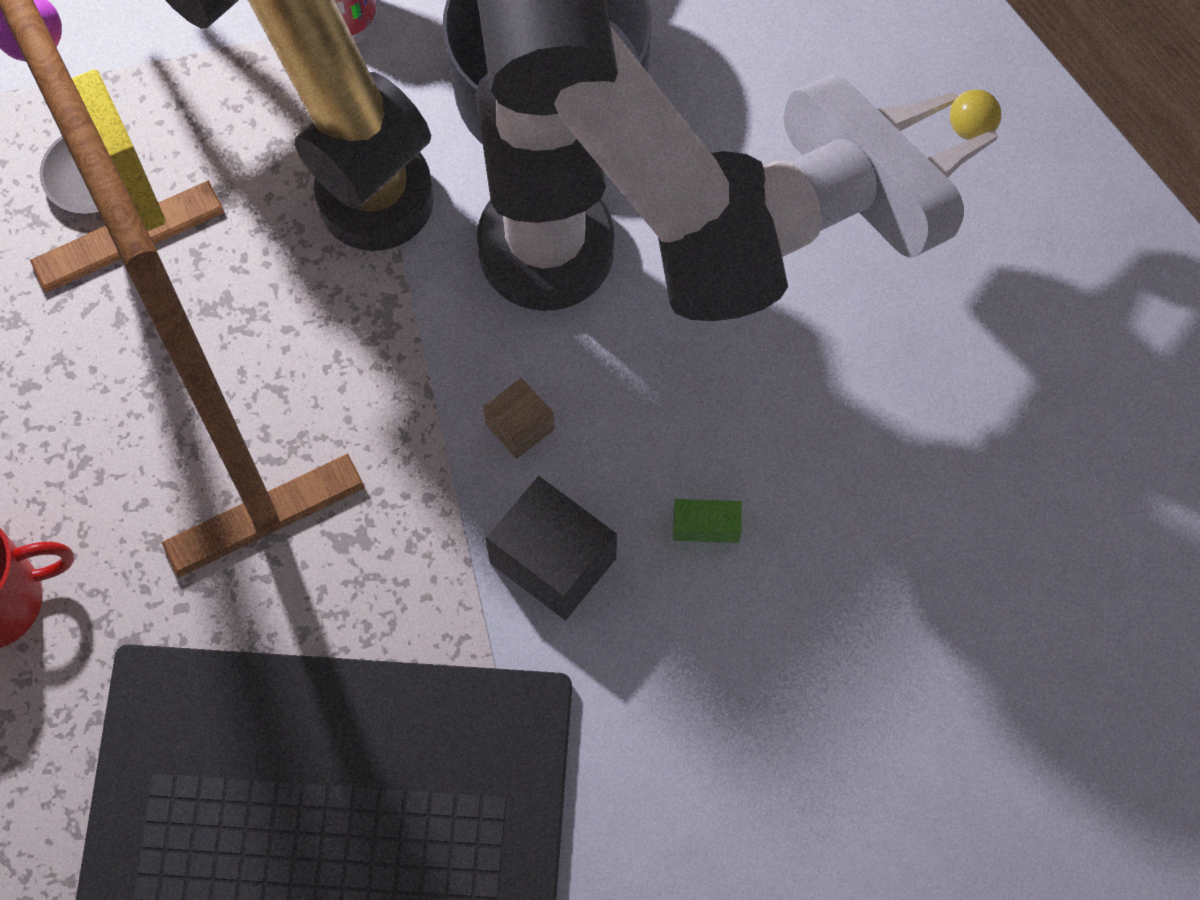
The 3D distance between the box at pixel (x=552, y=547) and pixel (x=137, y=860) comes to 0.4 metres.
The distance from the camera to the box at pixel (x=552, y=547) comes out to 1.5 metres.
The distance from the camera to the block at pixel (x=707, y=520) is 1.6 metres.
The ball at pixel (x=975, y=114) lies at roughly 1.5 metres from the camera.
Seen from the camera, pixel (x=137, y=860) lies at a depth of 1.5 metres.
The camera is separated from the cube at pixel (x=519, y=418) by 1.6 metres.
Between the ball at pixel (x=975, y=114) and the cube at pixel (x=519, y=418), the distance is 0.4 metres.
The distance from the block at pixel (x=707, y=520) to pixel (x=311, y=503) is 0.3 metres.
